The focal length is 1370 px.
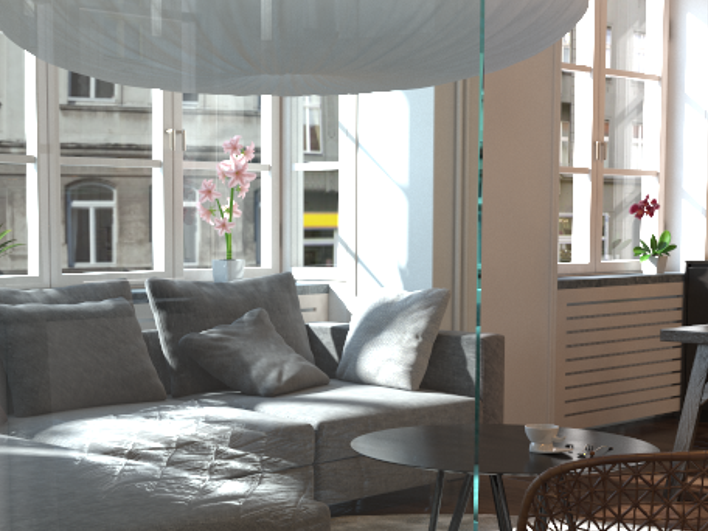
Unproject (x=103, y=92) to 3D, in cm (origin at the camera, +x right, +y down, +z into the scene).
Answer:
(-39, -27, 214)

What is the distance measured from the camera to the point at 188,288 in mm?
2014

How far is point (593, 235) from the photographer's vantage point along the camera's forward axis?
752cm

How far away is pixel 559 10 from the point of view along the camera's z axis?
3.19 m

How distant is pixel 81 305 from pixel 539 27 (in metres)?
1.45

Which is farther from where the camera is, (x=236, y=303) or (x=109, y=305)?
(x=109, y=305)

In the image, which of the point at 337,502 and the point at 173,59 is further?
the point at 173,59

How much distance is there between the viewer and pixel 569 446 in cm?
389

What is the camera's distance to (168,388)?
2051 millimetres

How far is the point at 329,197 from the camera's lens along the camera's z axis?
1.82 m

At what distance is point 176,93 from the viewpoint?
2023 millimetres

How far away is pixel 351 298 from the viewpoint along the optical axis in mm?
1796

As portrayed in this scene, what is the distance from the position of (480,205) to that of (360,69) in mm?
256

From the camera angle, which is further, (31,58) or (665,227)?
(665,227)

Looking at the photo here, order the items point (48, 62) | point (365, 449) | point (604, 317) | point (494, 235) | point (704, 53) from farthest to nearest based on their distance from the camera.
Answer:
1. point (704, 53)
2. point (604, 317)
3. point (494, 235)
4. point (48, 62)
5. point (365, 449)

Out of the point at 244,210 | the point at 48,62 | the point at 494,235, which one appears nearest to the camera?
the point at 244,210

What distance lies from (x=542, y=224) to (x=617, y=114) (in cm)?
4883

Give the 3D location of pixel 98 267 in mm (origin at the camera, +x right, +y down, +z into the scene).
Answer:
(-406, 3, 2159)

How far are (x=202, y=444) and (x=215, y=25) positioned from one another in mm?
605

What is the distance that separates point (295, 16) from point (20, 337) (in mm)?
811

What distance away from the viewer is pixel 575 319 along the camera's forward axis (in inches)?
279

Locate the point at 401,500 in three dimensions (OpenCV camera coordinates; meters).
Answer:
(0.06, 0.30, 1.75)

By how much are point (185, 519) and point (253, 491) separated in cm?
16
